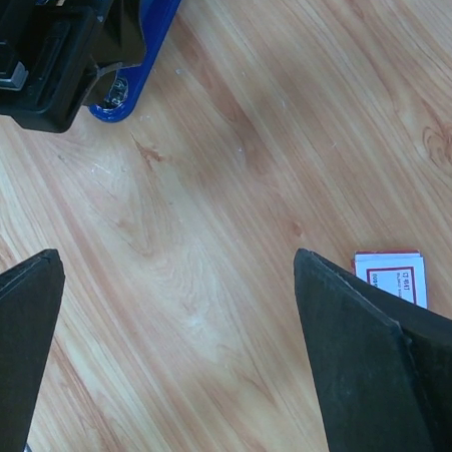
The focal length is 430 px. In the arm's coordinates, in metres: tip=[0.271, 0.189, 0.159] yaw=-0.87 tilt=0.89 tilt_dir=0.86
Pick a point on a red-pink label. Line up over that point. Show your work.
Red-pink label: pixel (392, 276)
Going straight down, the gripper lands at: (215, 235)
Offset right in the image ≈ 0.109 m
Offset up in the image ≈ -0.023 m
Image right, in the arm's axes = (cos(yaw), sin(yaw)) = (cos(-0.87), sin(-0.87)) = (0.645, -0.764)
Image up, in the arm's axes = (-sin(yaw), cos(yaw)) = (0.764, 0.645)
Move = offset right × image right + offset up × image up = 0.109 × (0.645, -0.764) + (-0.023) × (0.764, 0.645) = (0.053, -0.098) m
Goal = tip + move = (0.271, 0.189) + (0.053, -0.098) = (0.324, 0.091) m
Length of the move = √(0.053² + (-0.098)²) = 0.111 m
Lined up to begin with (within 0.02 m)? 0.111 ≥ 0.02, so no
